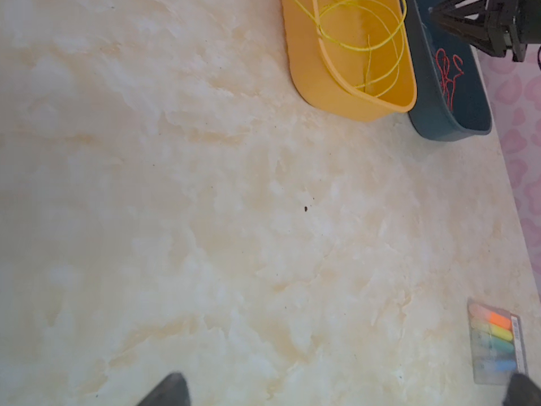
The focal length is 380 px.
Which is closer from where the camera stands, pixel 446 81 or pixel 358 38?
pixel 358 38

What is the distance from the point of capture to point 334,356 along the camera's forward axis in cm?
35.7

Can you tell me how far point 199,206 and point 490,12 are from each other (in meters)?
0.33

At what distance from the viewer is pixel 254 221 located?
345mm

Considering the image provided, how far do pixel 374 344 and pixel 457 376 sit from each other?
15.7 cm

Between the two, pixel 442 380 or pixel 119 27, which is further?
pixel 442 380

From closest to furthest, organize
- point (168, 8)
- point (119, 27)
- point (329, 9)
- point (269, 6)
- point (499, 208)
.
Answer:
point (119, 27) < point (168, 8) < point (269, 6) < point (329, 9) < point (499, 208)

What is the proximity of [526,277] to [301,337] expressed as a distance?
54.3 cm

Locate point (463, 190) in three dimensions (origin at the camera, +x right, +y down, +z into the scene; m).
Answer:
(0.321, -0.018, 0.583)

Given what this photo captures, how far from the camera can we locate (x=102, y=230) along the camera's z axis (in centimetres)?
27.8

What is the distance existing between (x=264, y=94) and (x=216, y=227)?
0.462 feet

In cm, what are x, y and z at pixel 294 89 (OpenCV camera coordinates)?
(2.8, -11.7, 41.2)

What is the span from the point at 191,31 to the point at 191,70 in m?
0.04

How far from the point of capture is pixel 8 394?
23.6 centimetres

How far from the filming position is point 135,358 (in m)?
0.27

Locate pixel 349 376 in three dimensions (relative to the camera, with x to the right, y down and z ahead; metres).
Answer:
(0.077, 0.152, 0.361)

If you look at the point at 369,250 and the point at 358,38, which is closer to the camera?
the point at 369,250

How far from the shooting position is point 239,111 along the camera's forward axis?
36.5 cm

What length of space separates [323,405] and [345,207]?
0.589 feet

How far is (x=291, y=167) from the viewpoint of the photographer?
383 millimetres

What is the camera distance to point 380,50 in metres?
0.48

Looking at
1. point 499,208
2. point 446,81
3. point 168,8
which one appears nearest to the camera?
point 168,8

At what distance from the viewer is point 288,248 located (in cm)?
35.8
